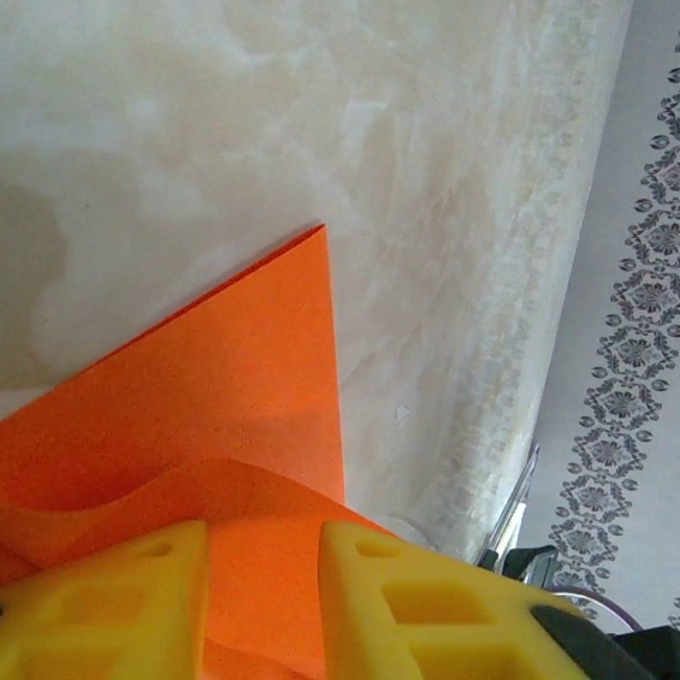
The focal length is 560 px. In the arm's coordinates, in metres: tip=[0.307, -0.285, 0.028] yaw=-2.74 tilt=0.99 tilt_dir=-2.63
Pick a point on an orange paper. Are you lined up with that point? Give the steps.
Orange paper: pixel (208, 418)
Going straight down, the gripper lands at: (213, 525)
Offset right in the picture ~ 0.003 m
Offset up in the picture ~ 0.019 m
Picture right, in the arm's axes = (cos(yaw), sin(yaw)) = (cos(-2.74), sin(-2.74)) = (-0.920, -0.391)
Picture up, in the arm's axes = (-sin(yaw), cos(yaw)) = (0.391, -0.920)
Move = offset right * picture right + offset up * picture up = 0.003 * (-0.920, -0.391) + 0.019 * (0.391, -0.920) = (0.005, -0.019) m
Target = tip + move = (0.307, -0.285) + (0.005, -0.019) = (0.312, -0.304) m
Length of the move = sqrt(0.005**2 + (-0.019)**2) = 0.01965 m
Lined up (within 0.02 m)? 0.01965 < 0.02, so yes
